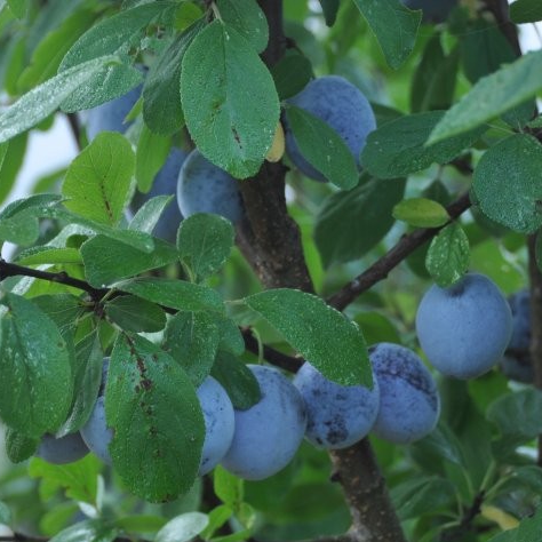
depth of the green leaf at <534, 76>
(A) 0.465 m
(B) 1.003 m
Answer:
(A) 0.465 m
What's the camera depth reading for pixel <125, 369>?
(A) 0.592 m
(B) 0.271 m
Answer:
(A) 0.592 m
How far does the green leaf at <534, 76> sit from the cluster of plums at <287, 415>?
(A) 0.403 m
(B) 0.719 m
(C) 0.226 m
Answer:
(C) 0.226 m
